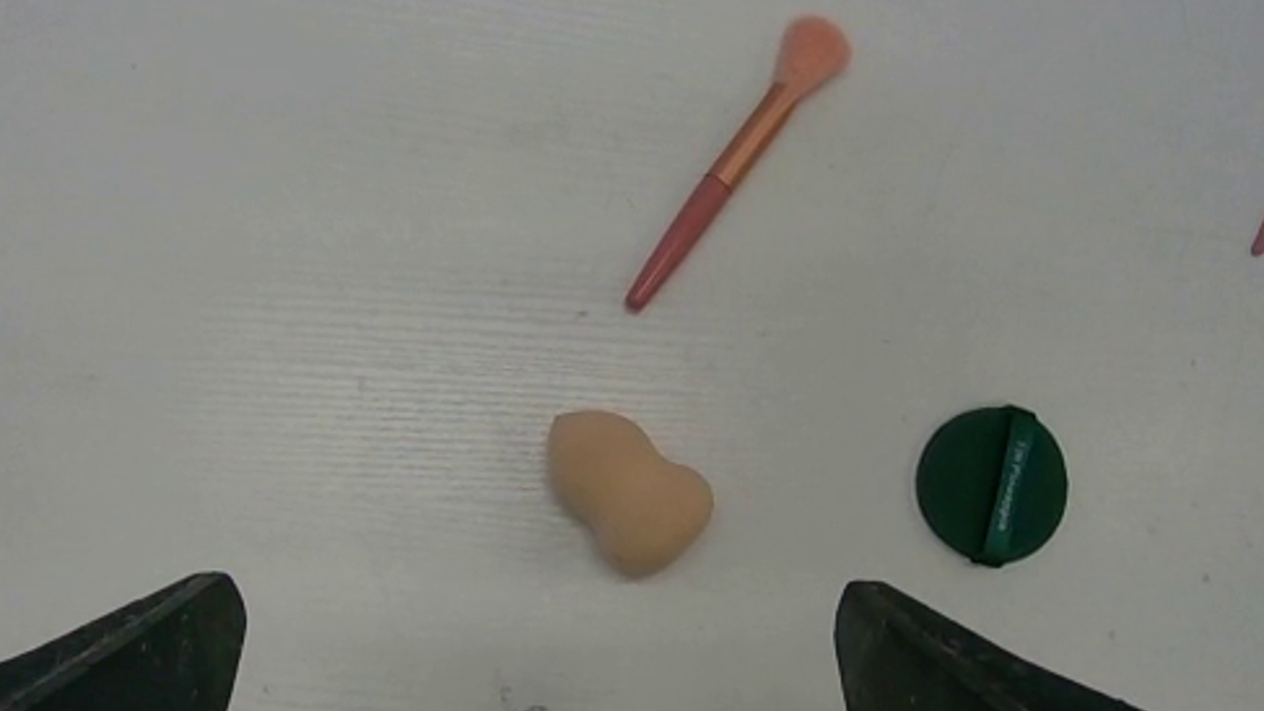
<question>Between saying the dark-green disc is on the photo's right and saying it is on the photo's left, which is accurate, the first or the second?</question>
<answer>The first</answer>
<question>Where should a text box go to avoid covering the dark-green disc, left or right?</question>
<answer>Left</answer>
